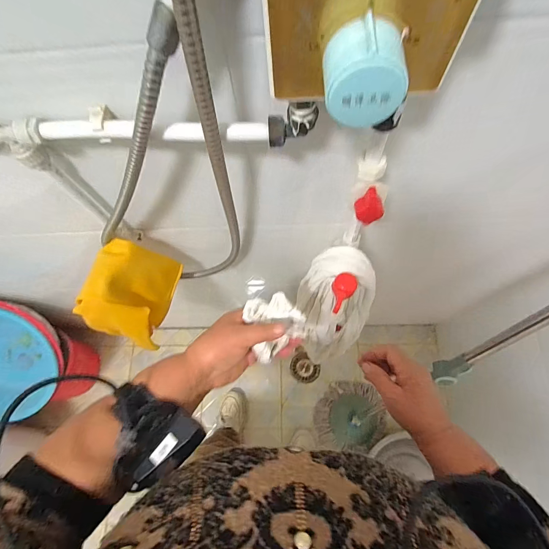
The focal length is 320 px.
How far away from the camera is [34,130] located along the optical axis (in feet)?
1.013

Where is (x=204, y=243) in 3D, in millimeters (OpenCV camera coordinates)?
(-154, -69, 706)

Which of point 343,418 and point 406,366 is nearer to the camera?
point 406,366

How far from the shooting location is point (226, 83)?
0.287m

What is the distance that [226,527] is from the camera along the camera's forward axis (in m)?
0.201

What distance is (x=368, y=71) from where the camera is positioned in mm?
182

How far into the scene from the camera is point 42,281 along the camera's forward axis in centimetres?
94.7

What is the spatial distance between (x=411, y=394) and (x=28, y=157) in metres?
0.492

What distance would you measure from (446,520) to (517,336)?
43.9 cm

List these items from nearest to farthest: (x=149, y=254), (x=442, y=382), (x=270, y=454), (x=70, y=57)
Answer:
(x=270, y=454) → (x=70, y=57) → (x=149, y=254) → (x=442, y=382)

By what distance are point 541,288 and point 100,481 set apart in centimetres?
83.9

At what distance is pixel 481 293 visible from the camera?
79.8 cm

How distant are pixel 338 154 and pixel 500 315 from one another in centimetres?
71.4

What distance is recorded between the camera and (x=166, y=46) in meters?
0.222

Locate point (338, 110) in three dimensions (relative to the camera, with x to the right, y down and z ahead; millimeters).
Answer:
(40, -104, 203)

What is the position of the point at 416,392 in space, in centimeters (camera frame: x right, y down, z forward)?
(16.4, 13.6, 37.1)

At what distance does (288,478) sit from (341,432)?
959 mm

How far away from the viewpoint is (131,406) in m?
0.299

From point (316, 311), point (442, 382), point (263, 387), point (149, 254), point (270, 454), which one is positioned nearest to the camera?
point (270, 454)

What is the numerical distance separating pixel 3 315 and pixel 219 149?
3.268 ft

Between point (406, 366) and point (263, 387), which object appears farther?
point (263, 387)

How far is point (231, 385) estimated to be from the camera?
1184 mm

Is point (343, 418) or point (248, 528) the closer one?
point (248, 528)
